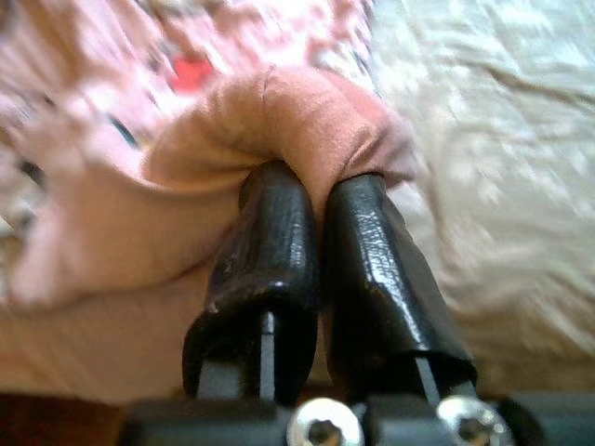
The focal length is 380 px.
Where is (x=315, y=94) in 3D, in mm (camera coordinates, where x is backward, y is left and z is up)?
(-78, -4, 26)

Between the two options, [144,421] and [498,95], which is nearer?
[144,421]

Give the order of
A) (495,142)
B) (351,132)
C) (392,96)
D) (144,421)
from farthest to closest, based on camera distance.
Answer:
(392,96) > (495,142) > (351,132) > (144,421)

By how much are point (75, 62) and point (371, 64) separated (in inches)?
14.34

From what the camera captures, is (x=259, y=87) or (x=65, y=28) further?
(x=65, y=28)

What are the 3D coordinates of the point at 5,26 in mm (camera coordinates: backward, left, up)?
(-462, 362, 242)

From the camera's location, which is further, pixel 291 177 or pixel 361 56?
pixel 361 56

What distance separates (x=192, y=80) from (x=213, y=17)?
0.143 m

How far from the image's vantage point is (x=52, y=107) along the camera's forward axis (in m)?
0.366

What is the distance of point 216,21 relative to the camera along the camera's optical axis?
49.9 centimetres

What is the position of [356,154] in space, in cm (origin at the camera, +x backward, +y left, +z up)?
(-6.9, -1.2, 1.2)

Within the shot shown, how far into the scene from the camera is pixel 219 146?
0.313ft

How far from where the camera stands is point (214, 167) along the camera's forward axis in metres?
0.100

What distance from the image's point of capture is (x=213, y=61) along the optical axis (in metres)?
0.448

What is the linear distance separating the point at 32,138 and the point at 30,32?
0.219m

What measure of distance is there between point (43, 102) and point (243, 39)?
0.255 meters

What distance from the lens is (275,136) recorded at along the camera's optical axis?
81 mm

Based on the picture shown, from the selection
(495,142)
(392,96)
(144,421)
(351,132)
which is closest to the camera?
(144,421)

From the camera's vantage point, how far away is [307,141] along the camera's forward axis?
72 mm

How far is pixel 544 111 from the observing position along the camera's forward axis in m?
0.430

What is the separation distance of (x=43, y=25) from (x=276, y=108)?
0.530m

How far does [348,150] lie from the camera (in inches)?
2.70

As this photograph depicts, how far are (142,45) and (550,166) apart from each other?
0.476 metres
